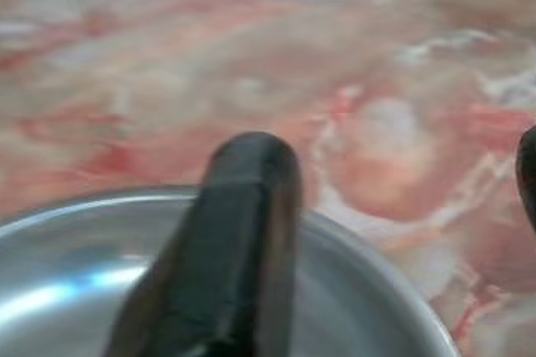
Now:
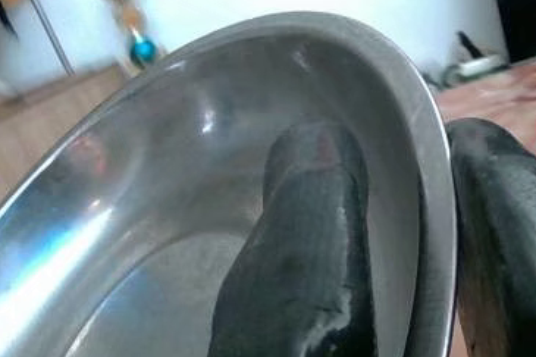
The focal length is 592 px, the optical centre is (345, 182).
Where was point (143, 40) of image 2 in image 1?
out of view
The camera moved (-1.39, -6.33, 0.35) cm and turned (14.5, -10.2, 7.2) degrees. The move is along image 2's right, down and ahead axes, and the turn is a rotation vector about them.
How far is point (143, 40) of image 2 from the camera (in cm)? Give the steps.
Same point in image 1: out of view, so can't triangulate
Depth by eye ≈ 128.1 cm
